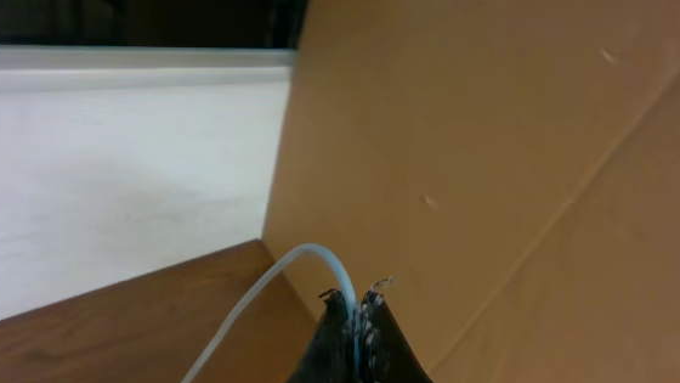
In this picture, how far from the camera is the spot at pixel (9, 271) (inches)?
20.8 in

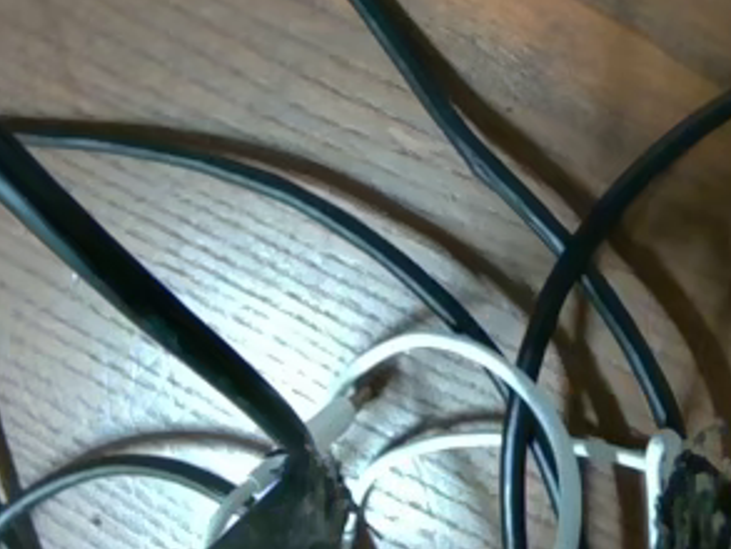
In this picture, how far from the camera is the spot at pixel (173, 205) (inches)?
7.0 in

